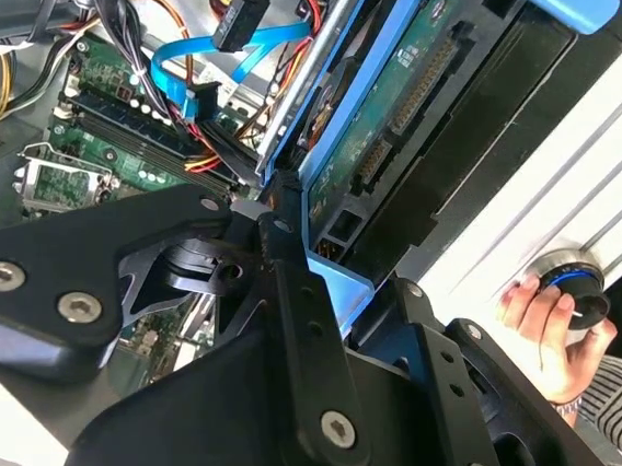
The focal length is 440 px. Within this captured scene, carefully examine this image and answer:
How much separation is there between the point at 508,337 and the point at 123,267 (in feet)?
1.419

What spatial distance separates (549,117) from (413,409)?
15.5 cm

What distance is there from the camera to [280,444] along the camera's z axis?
6.2cm

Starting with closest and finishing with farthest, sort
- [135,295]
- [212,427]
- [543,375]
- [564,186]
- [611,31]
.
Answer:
[212,427]
[135,295]
[611,31]
[564,186]
[543,375]

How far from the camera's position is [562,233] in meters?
0.421

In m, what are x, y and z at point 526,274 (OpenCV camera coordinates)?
(0.214, 0.041, 0.438)

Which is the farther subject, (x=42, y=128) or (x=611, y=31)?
(x=42, y=128)

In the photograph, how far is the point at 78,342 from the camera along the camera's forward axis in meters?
0.060

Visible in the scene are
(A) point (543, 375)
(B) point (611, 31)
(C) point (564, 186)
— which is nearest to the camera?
(B) point (611, 31)

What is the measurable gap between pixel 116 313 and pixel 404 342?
0.211 ft

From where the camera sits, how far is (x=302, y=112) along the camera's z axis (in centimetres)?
19.9

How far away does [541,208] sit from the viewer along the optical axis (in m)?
0.408

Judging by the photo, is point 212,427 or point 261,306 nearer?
point 212,427

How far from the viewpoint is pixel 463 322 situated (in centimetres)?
12.1

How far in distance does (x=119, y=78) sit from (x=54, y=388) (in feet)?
1.048

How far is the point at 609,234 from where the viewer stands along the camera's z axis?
423mm

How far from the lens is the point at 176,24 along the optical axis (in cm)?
31.6

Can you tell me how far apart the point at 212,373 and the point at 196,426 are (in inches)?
0.41

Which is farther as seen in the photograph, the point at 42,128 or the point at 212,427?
the point at 42,128

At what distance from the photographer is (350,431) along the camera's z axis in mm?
63

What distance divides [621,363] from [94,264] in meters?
0.859

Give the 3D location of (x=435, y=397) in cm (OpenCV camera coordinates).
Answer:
(2.3, 3.0, 7.9)

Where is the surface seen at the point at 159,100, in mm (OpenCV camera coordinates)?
(-99, -87, 280)
